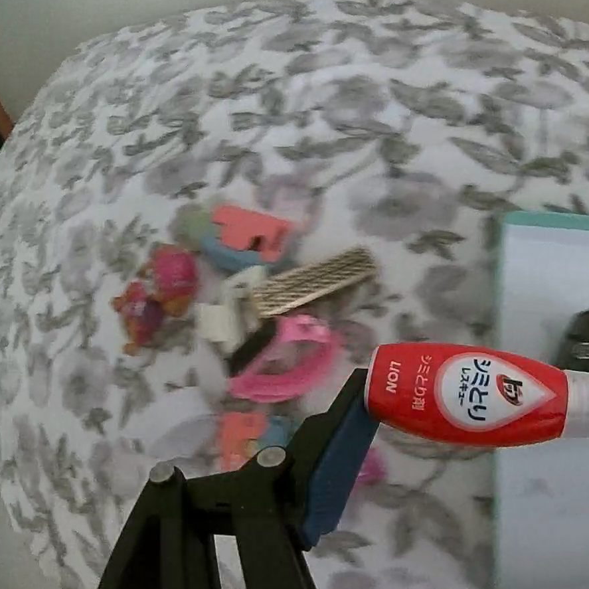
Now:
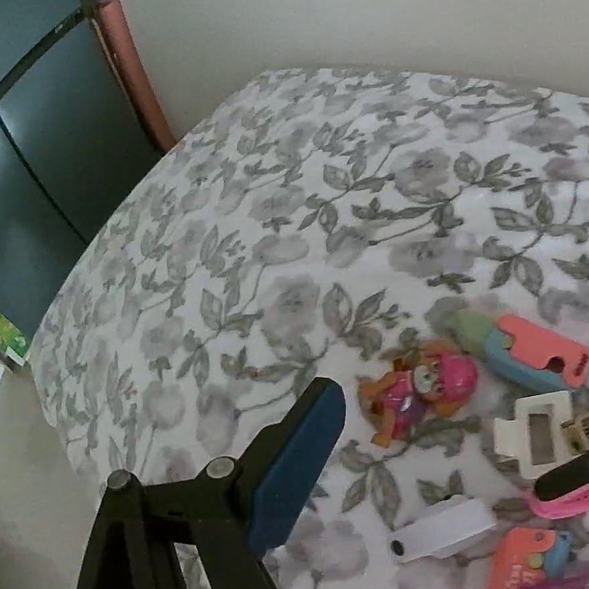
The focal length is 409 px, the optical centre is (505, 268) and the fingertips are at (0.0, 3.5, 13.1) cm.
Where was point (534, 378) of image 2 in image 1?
[239, 261]
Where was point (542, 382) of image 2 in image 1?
[245, 263]
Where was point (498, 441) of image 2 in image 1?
[204, 327]
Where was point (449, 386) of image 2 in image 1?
[165, 282]
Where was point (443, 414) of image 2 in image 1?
[177, 314]
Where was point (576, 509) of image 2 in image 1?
[281, 390]
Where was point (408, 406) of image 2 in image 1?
[142, 311]
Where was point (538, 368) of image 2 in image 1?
[240, 250]
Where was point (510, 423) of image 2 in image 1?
[217, 308]
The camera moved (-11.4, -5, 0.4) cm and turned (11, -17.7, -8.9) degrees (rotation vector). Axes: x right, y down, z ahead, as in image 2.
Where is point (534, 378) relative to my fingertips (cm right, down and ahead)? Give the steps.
Same point in image 1: (239, 261)
Lens distortion: too large to triangulate
Depth by eye ~ 25.6 cm
Right of the camera ~ 1.9 cm
Down from the camera ~ 7.1 cm
From the fingertips = (right, down, depth) - fingertips = (1.9, 7.1, 25.6) - (0.0, 3.5, 13.1) = (1.9, 3.6, 12.5) cm
Is that point where the fingertips would close? no
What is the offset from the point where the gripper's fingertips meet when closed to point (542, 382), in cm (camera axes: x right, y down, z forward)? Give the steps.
Same point in image 1: (245, 263)
Lens distortion: too large to triangulate
Depth by eye ~ 25.5 cm
Right of the camera ~ 2.4 cm
Down from the camera ~ 7.3 cm
From the fingertips = (right, down, depth) - fingertips = (2.4, 7.3, 25.5) - (0.0, 3.5, 13.1) = (2.4, 3.8, 12.4) cm
Is that point where the fingertips would close? no
